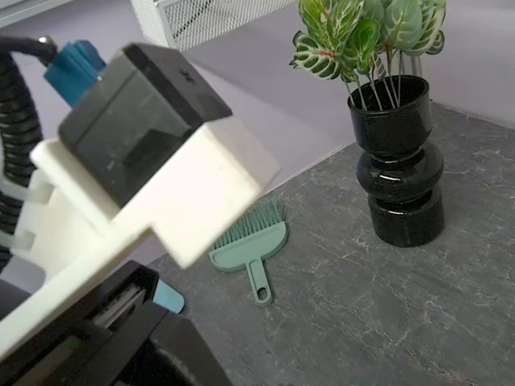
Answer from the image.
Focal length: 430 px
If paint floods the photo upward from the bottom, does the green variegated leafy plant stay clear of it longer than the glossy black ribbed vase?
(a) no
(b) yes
(b) yes
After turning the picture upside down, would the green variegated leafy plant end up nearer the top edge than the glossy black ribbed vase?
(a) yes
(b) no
(b) no
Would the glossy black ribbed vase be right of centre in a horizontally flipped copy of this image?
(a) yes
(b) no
(b) no
